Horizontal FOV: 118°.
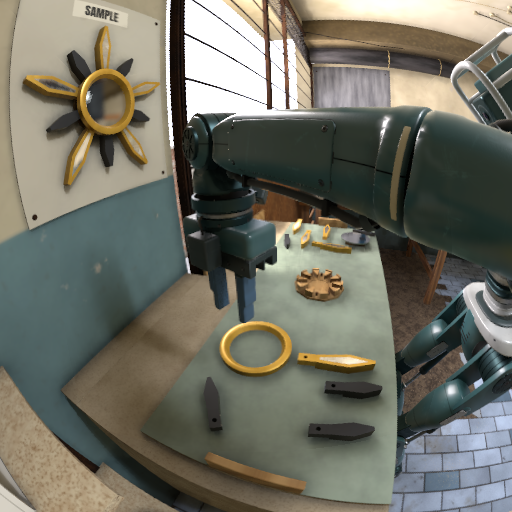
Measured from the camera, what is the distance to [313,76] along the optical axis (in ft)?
7.37

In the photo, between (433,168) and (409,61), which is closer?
(433,168)

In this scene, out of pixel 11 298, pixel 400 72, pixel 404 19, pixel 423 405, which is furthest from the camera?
pixel 400 72

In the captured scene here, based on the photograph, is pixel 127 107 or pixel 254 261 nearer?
pixel 254 261

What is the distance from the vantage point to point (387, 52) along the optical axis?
1688 millimetres

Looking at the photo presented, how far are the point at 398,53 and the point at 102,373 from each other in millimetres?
3150

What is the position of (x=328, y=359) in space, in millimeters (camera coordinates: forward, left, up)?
(372, -119, -169)

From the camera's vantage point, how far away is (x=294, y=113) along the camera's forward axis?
0.13 meters

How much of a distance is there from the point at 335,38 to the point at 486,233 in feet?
9.09

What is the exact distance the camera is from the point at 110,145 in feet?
1.21

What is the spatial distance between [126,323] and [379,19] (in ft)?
9.77

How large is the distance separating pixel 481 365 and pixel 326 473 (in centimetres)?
50.6

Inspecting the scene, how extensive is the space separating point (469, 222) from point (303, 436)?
1.074 ft

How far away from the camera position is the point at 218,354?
0.42 metres

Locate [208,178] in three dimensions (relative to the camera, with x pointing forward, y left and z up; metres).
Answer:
(0.229, 0.046, 0.075)

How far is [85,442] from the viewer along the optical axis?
349 mm

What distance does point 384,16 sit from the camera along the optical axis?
4.332ft

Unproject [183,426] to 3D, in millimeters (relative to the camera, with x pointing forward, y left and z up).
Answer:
(285, 103, -241)

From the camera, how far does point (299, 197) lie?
15.6 cm

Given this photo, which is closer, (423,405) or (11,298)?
(11,298)

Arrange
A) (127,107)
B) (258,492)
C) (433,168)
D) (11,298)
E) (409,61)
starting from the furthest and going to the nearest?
1. (409,61)
2. (127,107)
3. (11,298)
4. (258,492)
5. (433,168)

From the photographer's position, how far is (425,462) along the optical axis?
0.70m

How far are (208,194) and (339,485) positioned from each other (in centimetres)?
36.9
